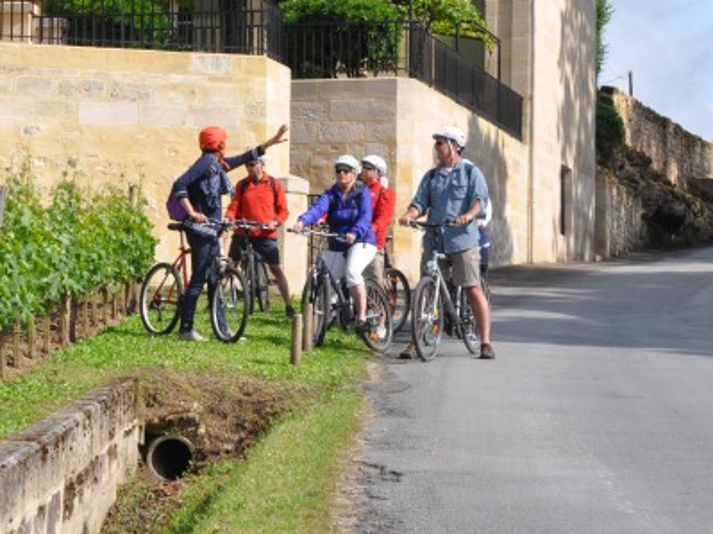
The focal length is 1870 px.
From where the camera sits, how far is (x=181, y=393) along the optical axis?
13295 mm

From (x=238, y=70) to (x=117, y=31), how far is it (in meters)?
1.89

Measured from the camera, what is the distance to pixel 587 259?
38794 mm

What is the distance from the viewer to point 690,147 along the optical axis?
51.1 m

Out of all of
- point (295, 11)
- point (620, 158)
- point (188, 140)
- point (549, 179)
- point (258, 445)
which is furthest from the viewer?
point (620, 158)

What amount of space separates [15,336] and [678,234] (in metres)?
32.3

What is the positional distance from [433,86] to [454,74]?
1.64 m

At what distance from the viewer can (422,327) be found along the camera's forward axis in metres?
15.6

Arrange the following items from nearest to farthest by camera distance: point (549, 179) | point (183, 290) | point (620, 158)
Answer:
point (183, 290) < point (549, 179) < point (620, 158)

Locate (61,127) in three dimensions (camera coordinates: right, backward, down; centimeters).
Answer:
(-369, -2331, -174)

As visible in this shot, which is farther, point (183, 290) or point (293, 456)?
point (183, 290)

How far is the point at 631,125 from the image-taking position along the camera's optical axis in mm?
46360

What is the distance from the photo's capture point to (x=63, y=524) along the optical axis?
33.5ft

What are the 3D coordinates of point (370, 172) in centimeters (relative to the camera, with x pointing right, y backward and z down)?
(13, -1740, -88)

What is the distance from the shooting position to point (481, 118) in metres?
30.5

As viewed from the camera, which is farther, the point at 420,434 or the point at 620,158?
the point at 620,158

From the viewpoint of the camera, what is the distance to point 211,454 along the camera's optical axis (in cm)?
1293

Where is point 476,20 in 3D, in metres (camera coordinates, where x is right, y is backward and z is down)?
(2.00, -31.28, -4.13)

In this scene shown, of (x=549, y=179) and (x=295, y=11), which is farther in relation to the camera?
(x=549, y=179)

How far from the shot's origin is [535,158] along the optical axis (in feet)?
113

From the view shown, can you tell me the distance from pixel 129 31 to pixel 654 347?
9.44 m

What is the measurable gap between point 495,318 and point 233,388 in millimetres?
7331

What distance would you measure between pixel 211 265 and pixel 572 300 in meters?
8.57
